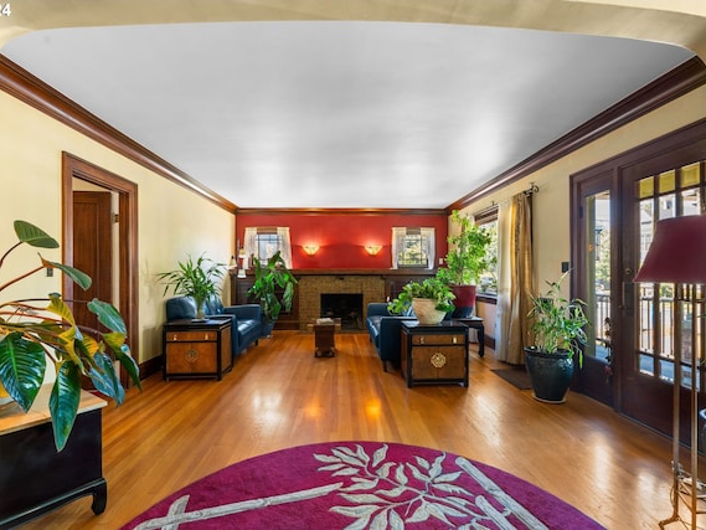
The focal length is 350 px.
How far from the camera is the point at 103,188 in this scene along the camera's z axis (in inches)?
144

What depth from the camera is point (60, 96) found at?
106 inches

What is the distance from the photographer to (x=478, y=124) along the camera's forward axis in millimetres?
3210

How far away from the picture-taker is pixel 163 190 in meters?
4.53

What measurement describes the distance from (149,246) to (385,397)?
3238 millimetres

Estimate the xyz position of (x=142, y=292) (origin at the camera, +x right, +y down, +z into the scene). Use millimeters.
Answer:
(-2415, 313, 4026)

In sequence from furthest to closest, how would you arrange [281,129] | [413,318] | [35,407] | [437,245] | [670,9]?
[437,245] → [413,318] → [281,129] → [35,407] → [670,9]

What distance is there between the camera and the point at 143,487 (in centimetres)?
204

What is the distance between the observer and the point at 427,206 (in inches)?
289

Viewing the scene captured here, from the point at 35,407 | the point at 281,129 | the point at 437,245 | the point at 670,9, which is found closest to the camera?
the point at 670,9

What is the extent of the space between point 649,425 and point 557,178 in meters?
2.49

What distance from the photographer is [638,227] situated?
2.92 metres

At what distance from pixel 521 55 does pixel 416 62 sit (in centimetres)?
63

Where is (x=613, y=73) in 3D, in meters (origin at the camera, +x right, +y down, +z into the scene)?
(1.76, -1.29, 2.40)

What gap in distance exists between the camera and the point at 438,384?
3827mm

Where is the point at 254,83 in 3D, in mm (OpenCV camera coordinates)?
(-684, -1263, 2457)

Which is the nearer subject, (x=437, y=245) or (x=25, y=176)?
(x=25, y=176)

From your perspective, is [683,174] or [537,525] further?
[683,174]

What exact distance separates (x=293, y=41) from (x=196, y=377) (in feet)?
11.9

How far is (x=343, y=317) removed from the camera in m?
7.49

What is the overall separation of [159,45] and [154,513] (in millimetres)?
2556

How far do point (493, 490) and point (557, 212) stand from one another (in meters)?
3.05
